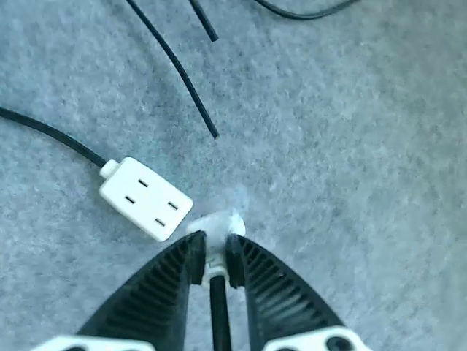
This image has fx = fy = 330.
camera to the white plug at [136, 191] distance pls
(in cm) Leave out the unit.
19.2
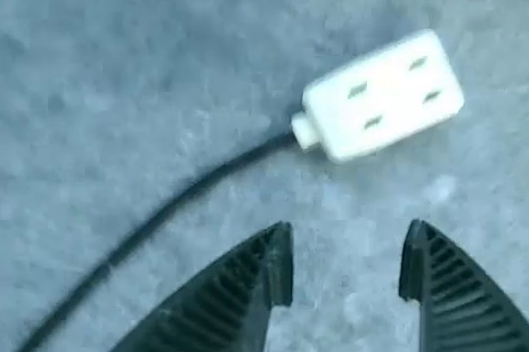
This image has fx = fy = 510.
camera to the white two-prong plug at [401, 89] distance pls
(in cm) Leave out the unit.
17.1
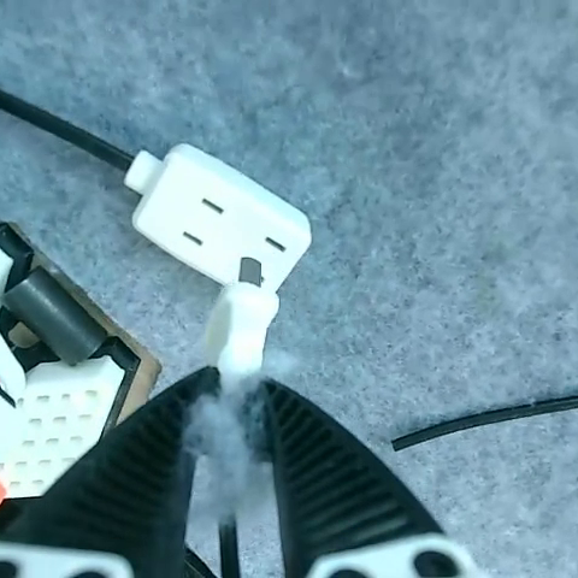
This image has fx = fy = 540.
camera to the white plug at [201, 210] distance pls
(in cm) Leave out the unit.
15.8
